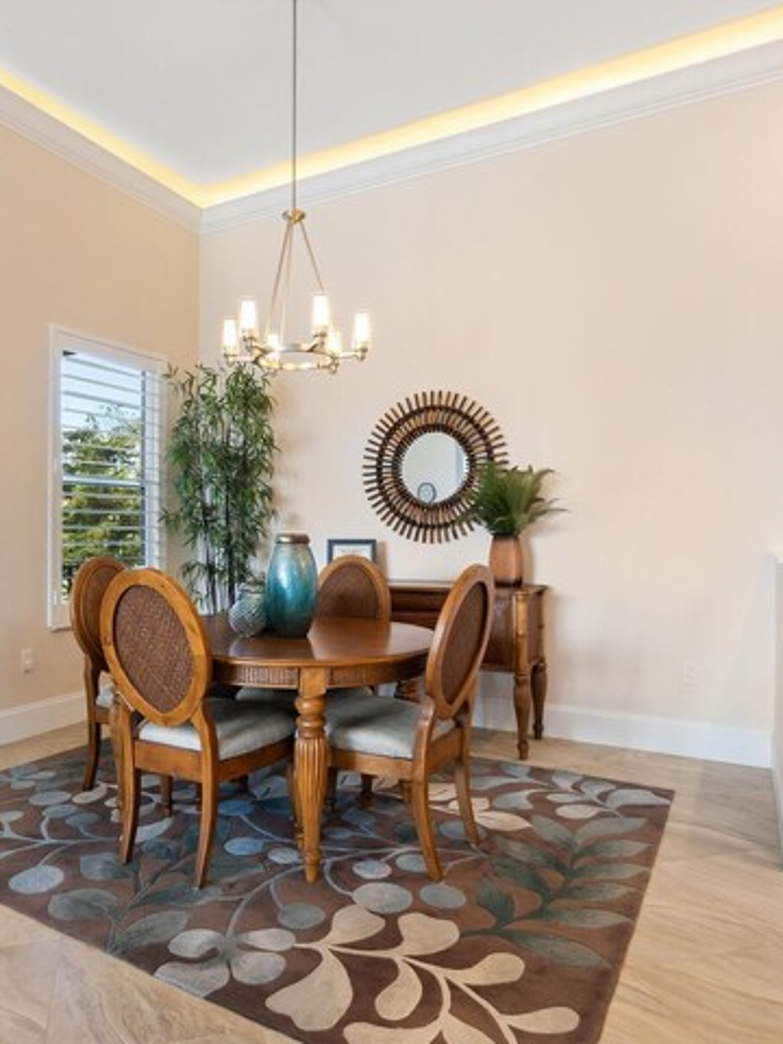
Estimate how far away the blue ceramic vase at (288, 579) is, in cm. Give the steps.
Endpoints: (294, 532), (288, 637)
Real span ≈ 38.3 cm
Span in pixels = √((294 − 288)² + (637 − 532)²) = 105 px
Focal length ≈ 740 px
Depth = focal length × real span / span in pixels = 740 × 38.3 / 105 = 269.9 cm
